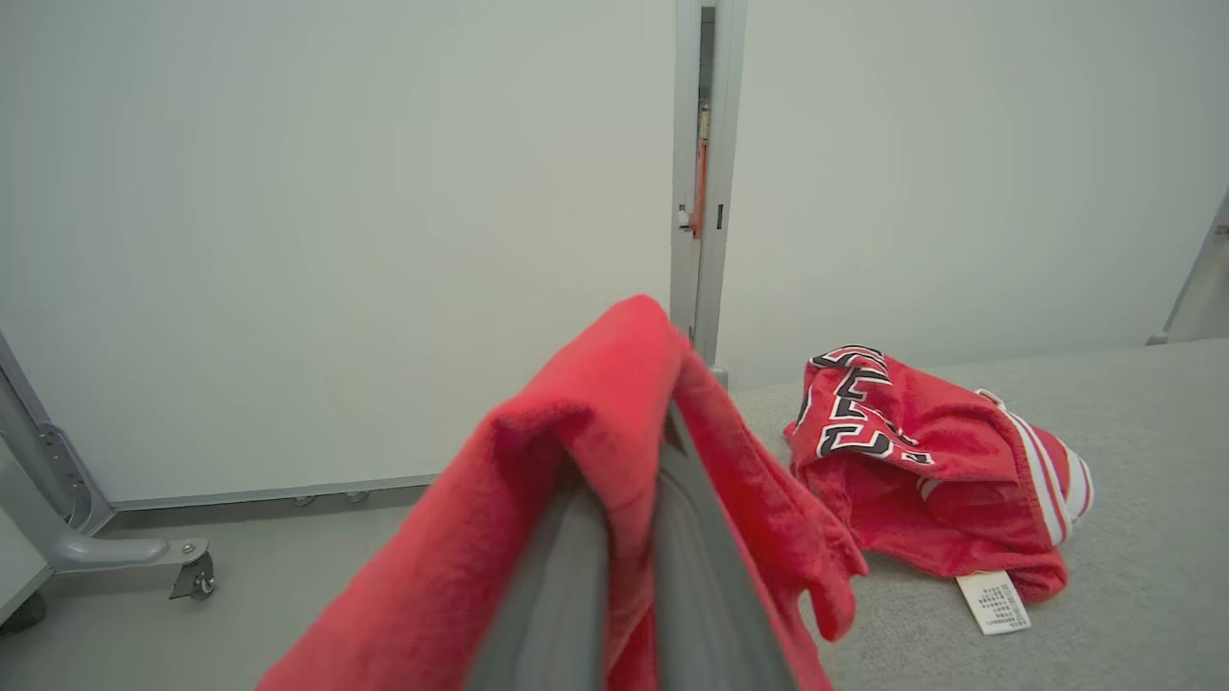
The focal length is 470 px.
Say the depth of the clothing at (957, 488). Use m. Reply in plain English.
From where the picture was taken, the clothing at (957, 488) is about 0.263 m away.

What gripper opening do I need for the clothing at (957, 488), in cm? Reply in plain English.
The clothing at (957, 488) has a width of 10.8 cm.

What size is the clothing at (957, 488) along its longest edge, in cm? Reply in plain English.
The longest visible dimension of the clothing at (957, 488) is 16.5 cm.

